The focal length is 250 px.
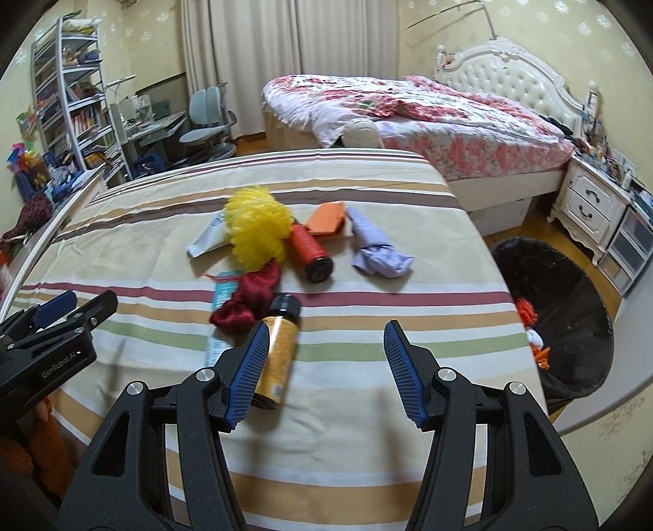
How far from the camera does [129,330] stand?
0.155 m

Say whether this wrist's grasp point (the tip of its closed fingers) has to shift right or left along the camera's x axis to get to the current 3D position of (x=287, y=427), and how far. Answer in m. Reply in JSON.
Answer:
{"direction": "left", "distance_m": 0.022}

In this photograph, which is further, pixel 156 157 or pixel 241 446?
pixel 156 157

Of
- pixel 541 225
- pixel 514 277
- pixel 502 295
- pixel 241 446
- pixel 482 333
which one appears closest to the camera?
pixel 241 446

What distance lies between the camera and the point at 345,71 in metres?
2.281

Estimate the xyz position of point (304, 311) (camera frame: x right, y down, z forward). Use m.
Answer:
(-0.015, 0.032, 0.169)

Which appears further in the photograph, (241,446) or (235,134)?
(235,134)

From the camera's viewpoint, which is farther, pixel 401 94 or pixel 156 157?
pixel 156 157

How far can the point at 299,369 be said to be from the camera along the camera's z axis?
139 millimetres

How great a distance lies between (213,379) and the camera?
0.069m

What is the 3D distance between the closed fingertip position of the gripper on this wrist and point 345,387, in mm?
35

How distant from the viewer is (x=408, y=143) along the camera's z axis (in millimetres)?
623

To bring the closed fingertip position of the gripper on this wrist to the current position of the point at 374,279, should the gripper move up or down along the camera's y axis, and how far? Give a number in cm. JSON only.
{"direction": "up", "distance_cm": 2.5}

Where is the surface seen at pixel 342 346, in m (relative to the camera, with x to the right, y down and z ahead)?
(0.009, 0.051, 0.149)

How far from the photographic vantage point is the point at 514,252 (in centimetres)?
32.0

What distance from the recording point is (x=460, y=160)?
0.724 m

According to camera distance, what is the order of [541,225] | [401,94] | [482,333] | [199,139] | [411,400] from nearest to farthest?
[411,400] → [482,333] → [401,94] → [541,225] → [199,139]

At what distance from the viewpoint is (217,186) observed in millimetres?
327

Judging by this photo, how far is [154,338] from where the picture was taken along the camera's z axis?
5.95 inches

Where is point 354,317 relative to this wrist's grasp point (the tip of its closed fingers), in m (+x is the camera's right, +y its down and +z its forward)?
(0.017, -0.001, 0.035)

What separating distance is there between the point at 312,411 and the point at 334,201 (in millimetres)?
210

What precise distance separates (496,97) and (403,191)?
75.59 inches

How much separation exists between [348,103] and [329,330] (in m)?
0.694

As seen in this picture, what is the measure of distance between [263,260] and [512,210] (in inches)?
56.67

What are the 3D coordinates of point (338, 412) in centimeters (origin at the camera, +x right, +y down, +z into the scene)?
(0.6, 8.0, 11.9)

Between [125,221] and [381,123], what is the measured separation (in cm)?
64.3
